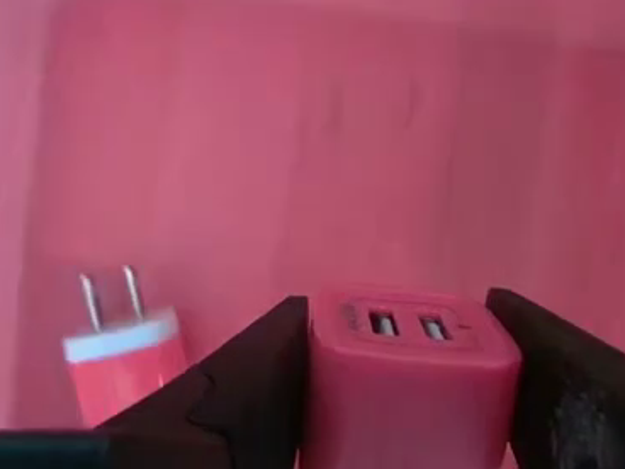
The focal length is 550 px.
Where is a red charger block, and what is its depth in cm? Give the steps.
Pixel: (403, 396)
Edge pixels: (307, 403), (512, 416)
Apparent size = √((512 - 307)² + (416 - 403)²) = 205 px
True size ≈ 3.1 cm
Distance from the camera = focal length · true size / apparent size = 550 · 3.1 / 205 = 8.3 cm
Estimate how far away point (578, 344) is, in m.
0.080
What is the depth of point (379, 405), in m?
0.081
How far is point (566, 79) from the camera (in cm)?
19.4
